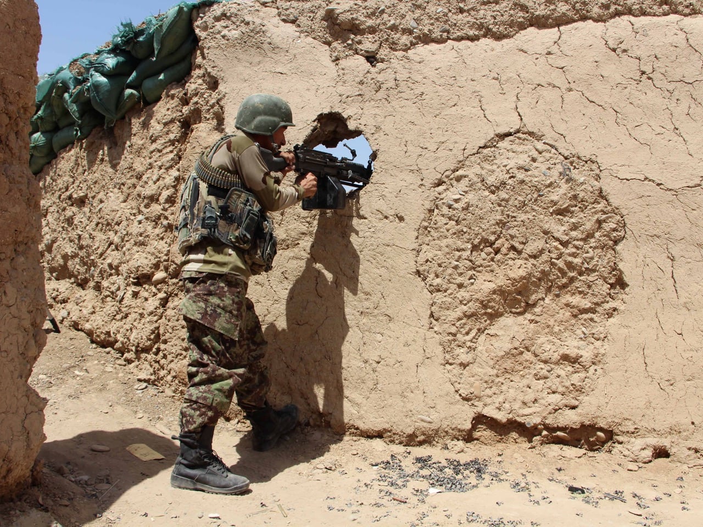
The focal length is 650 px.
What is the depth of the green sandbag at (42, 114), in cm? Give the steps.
Edges: (47, 100), (47, 131)
Physical size ~ 22.4 cm
Size in the image = 131 - 100 = 31 px
Depth = focal length * physical size / size in the image = 650 * 22.4 / 31 = 469.7 cm
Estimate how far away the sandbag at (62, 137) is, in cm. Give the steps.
Edges: (52, 145), (74, 131)
Physical size ~ 18.7 cm
Size in the image = sqrt((74 - 52)**2 + (145 - 131)**2) = 26 px
Depth = focal length * physical size / size in the image = 650 * 18.7 / 26 = 467.5 cm
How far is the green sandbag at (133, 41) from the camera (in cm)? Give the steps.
Edges: (110, 40), (153, 40)
Physical size ~ 26.2 cm
Size in the image = 153 - 110 = 43 px
Depth = focal length * physical size / size in the image = 650 * 26.2 / 43 = 396.0 cm
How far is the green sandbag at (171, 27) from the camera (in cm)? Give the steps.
Edges: (193, 6), (154, 50)
Physical size ~ 34.3 cm
Size in the image = sqrt((193 - 154)**2 + (50 - 6)**2) = 59 px
Depth = focal length * physical size / size in the image = 650 * 34.3 / 59 = 377.9 cm
